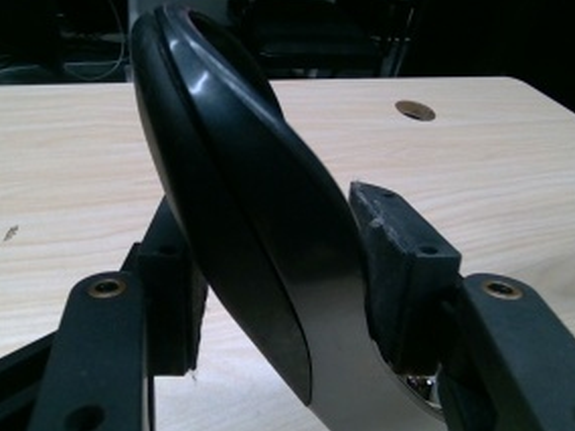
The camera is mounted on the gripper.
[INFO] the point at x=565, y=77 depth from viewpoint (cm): 121.8
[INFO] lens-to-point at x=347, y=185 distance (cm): 40.9
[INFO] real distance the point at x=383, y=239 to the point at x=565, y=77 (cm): 138.0
